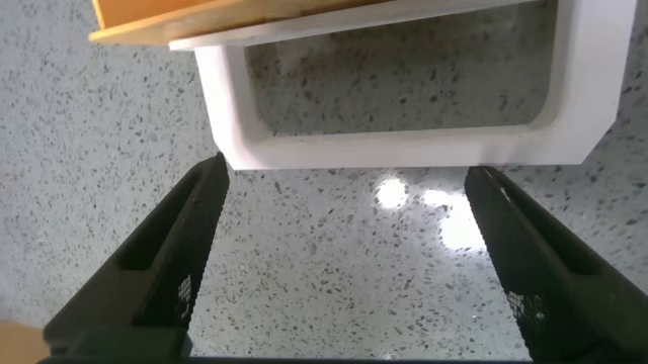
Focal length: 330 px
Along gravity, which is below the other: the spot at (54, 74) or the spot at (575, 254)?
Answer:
It's the spot at (54, 74).
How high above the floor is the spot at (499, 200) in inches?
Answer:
It's 2.2 inches up.
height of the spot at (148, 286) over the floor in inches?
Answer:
It's 4.7 inches up.
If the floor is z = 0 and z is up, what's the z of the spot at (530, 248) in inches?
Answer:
Its height is 3.0 inches.
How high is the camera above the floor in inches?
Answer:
The camera is at 6.4 inches.
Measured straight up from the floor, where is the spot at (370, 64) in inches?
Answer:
Its height is 0.0 inches.
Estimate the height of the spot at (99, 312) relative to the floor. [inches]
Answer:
Its height is 5.0 inches.
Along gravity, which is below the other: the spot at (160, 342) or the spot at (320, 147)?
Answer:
It's the spot at (320, 147).
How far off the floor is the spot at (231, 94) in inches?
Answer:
It's 1.3 inches up.
